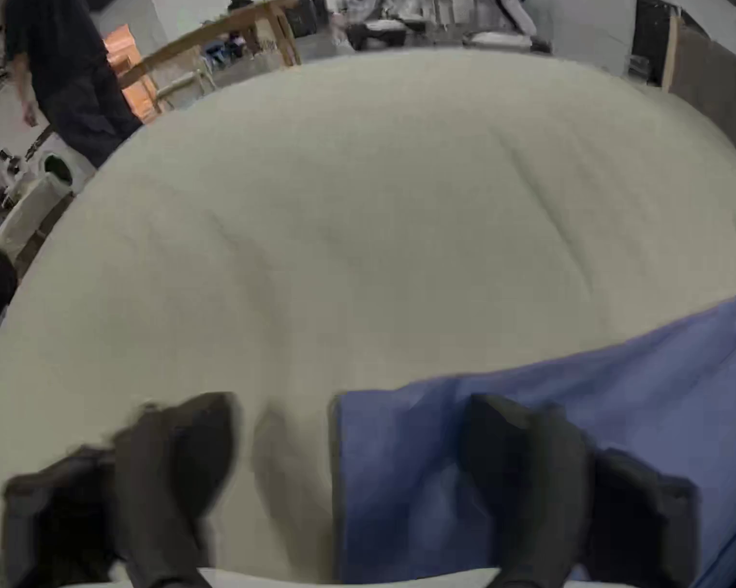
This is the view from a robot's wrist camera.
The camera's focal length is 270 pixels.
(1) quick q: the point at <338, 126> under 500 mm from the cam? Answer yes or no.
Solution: Yes
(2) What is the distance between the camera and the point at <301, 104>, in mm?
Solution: Approx. 338 mm
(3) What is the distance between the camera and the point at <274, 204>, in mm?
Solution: Approx. 202 mm
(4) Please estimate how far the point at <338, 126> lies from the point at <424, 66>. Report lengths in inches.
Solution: Approx. 11.9 in
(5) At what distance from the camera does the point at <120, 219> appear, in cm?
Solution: Approx. 26.2 cm
